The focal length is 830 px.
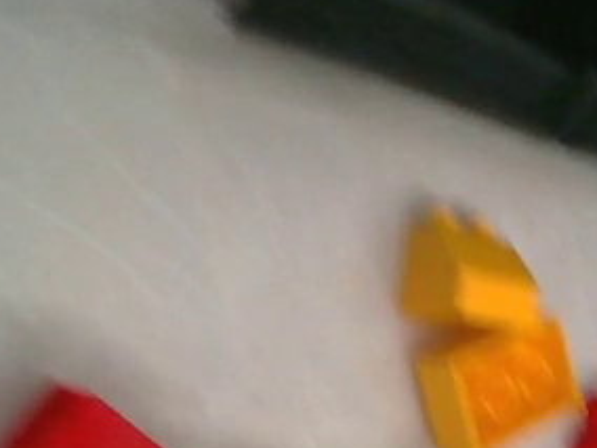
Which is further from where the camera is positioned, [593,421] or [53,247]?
[593,421]

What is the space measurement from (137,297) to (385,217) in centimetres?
8.2

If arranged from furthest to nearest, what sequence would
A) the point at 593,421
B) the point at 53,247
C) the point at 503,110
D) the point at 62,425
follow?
the point at 593,421 > the point at 503,110 > the point at 53,247 > the point at 62,425

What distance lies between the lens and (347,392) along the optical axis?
249 millimetres

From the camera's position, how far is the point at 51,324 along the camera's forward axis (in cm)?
21.0

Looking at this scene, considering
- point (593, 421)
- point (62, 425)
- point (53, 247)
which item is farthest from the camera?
point (593, 421)

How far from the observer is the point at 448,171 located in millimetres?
275

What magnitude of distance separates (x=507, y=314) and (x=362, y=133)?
7.2cm

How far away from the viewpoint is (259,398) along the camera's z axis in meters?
0.235

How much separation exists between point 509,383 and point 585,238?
81mm

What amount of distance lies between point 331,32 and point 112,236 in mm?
78

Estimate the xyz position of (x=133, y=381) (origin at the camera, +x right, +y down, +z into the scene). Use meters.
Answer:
(-0.042, 0.041, 0.219)

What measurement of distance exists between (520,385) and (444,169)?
75 mm

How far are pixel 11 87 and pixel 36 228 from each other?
3.5 cm

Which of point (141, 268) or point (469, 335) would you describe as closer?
point (141, 268)

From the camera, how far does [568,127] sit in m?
0.257

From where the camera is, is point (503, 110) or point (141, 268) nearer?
point (141, 268)

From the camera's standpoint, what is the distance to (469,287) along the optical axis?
23.5cm

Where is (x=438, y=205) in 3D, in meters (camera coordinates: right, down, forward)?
(0.047, -0.006, 0.271)

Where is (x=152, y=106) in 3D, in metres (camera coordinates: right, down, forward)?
(-0.039, -0.032, 0.228)

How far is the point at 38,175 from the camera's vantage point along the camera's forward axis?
0.212 metres

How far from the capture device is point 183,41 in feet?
0.766

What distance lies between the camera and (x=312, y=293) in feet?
0.805
